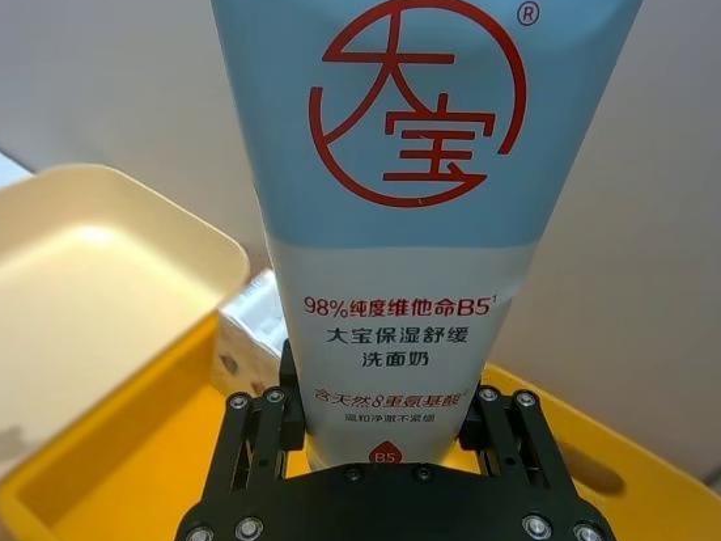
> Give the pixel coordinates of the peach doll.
Can't see any peach doll.
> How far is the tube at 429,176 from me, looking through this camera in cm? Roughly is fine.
8 cm.
